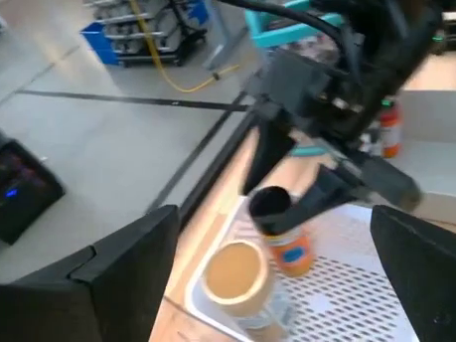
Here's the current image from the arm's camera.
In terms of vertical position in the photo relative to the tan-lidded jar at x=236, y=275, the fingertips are further up.
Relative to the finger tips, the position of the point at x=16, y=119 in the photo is higher.
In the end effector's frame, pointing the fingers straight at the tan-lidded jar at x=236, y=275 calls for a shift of 2.0 cm left and 12.2 cm down.
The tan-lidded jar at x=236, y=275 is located 17.5 cm from the end effector's fingertips.
